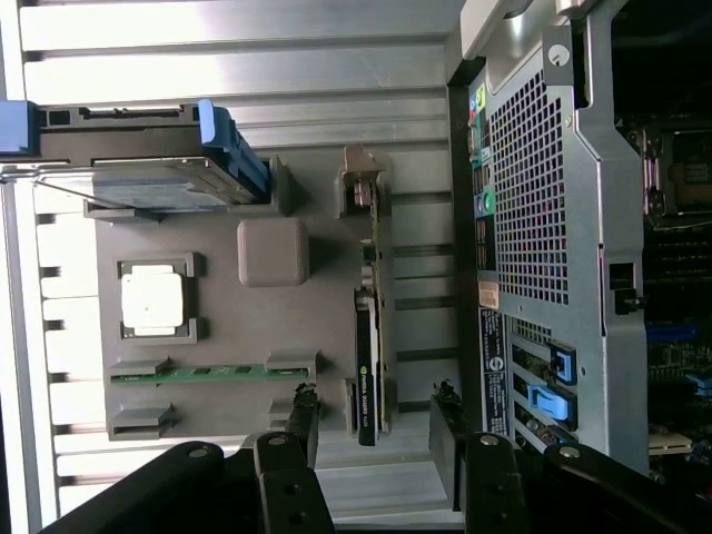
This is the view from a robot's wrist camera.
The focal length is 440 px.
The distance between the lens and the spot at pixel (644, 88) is 12.3 in.
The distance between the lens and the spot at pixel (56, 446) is 13.0 in.
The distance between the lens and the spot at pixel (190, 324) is 12.3 in.
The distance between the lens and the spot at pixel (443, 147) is 13.0 in.
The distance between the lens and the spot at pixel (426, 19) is 12.9 in.
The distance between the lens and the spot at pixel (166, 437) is 12.7 in.
